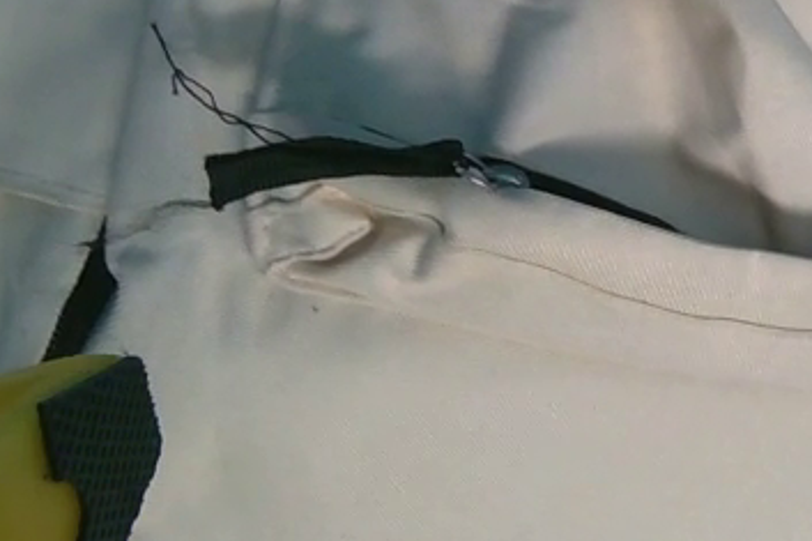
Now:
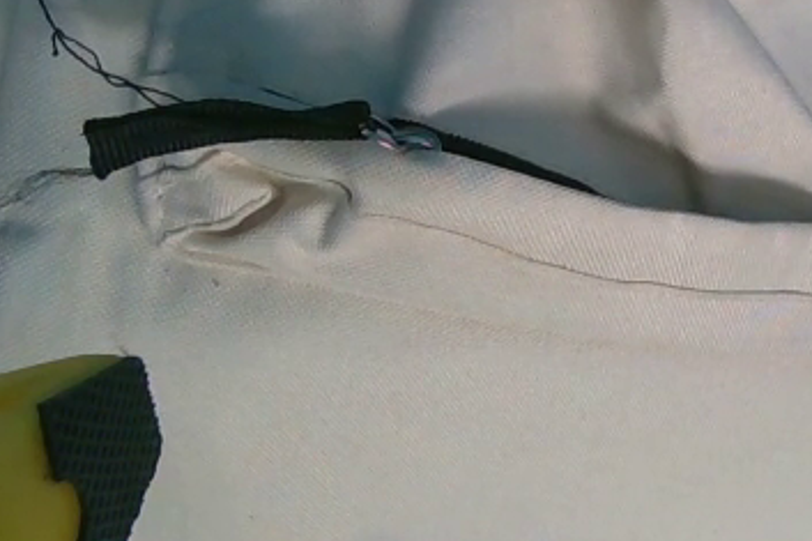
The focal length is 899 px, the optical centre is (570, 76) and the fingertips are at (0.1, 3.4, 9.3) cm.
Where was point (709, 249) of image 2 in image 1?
[787, 287]
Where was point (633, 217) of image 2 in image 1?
[713, 254]
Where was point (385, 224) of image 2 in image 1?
[475, 257]
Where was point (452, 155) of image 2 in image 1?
[539, 192]
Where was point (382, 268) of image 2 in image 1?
[472, 299]
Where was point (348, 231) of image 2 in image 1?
[440, 263]
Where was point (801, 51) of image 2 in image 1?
out of view
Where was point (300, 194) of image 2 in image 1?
[395, 227]
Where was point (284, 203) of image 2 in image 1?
[380, 235]
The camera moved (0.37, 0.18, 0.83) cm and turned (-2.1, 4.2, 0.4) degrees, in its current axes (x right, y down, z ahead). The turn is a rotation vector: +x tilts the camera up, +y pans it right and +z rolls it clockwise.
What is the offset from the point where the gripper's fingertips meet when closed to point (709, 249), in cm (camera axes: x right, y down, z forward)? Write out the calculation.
Match in image 1: (787, 287)
Lens distortion: small
Corrected for the turn = (787, 287) rotated by (2.1, -4.2, -0.4) degrees = (718, 248)
Disparity in x = 718 - 709 = 9 px, too small to triangulate
Depth ≈ 20.0 cm
Right of the camera = (x - centre x) · depth / focal length = (709 - 570) · 20.0 / 899 = 3.1 cm
Down from the camera = (y - centre y) · depth / focal length = (249 - 76) · 20.0 / 899 = 3.8 cm
From the fingertips = (right, down, depth) - fingertips = (3.1, 3.8, 20.0) - (0.1, 3.4, 9.3) = (3.0, 0.4, 10.7) cm
Between the fingers? no
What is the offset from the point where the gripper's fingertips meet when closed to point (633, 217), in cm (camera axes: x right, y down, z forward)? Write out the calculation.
Match in image 1: (713, 254)
Lens distortion: small, but the shift is too small to rely on once the turn is undone
Depth ≈ 18.7 cm
Right of the camera = (x - centre x) · depth / focal length = (633 - 570) · 18.7 / 899 = 1.3 cm
Down from the camera = (y - centre y) · depth / focal length = (217 - 76) · 18.7 / 899 = 2.9 cm
From the fingertips = (right, down, depth) - fingertips = (1.3, 2.9, 18.7) - (0.1, 3.4, 9.3) = (1.2, -0.5, 9.4) cm
Between the fingers? no
